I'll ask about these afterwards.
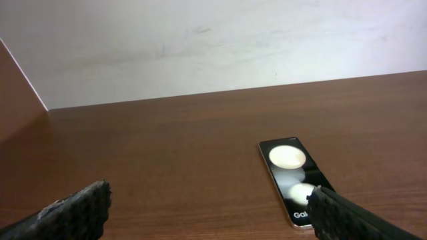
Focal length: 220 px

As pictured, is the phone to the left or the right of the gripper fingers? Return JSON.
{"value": "right"}
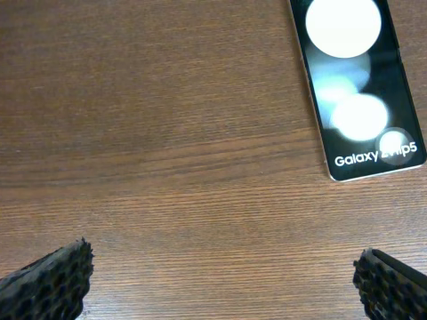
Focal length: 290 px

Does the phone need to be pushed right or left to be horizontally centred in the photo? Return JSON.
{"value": "left"}
